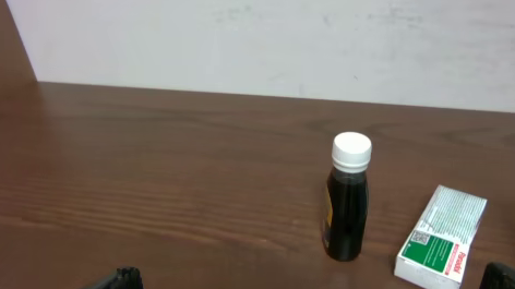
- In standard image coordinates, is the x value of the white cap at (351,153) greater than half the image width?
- yes
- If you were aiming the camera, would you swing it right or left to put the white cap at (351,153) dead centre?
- right
